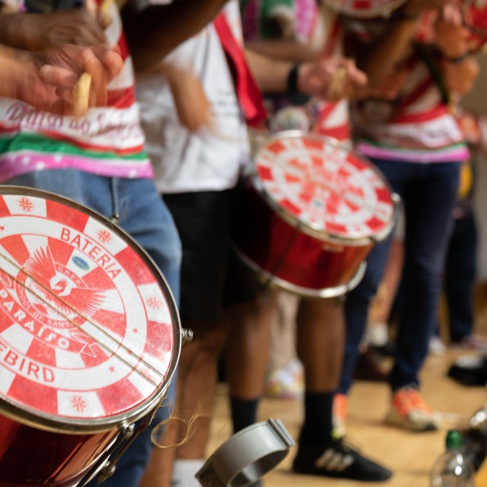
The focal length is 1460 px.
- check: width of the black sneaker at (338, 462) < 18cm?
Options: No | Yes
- Yes
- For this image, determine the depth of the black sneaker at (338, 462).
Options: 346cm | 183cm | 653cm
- 346cm
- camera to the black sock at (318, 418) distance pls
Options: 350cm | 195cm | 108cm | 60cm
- 350cm
